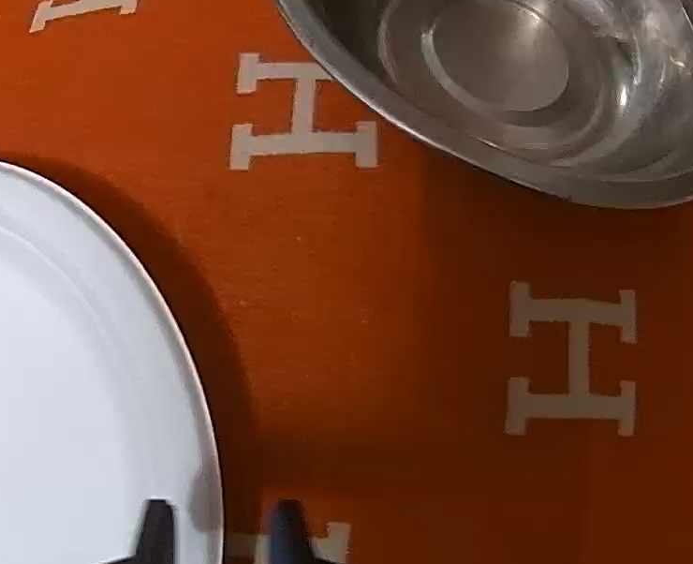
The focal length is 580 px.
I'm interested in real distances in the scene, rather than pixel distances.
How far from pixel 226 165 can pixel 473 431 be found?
10.6 cm

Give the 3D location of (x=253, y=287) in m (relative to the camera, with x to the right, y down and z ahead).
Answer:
(-0.026, 0.001, 0.161)

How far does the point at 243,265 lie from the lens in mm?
163

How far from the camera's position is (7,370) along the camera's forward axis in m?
0.151

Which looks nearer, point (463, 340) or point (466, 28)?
point (463, 340)

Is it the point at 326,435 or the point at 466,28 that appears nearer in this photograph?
the point at 326,435

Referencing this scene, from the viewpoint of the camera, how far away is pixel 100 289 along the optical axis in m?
0.143

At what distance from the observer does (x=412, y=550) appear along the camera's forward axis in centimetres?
14.5

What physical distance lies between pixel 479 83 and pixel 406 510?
0.438 feet

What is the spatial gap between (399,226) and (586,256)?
59 millimetres

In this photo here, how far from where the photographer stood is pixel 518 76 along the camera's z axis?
180mm

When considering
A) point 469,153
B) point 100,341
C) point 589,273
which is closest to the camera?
point 469,153

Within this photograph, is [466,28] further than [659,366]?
Yes

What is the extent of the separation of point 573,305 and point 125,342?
0.128m

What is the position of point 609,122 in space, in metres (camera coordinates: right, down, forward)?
(0.089, -0.054, 0.172)

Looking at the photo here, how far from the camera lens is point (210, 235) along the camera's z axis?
6.49 inches

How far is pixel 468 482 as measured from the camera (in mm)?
150

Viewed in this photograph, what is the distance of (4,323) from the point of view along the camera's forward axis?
0.153 meters

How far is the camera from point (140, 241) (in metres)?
0.164

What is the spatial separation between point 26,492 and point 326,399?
94mm

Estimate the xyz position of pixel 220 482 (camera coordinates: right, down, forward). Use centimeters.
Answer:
(-3.0, 5.0, 13.3)

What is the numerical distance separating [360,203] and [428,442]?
0.071 m

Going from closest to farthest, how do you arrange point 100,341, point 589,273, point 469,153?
point 469,153 → point 100,341 → point 589,273
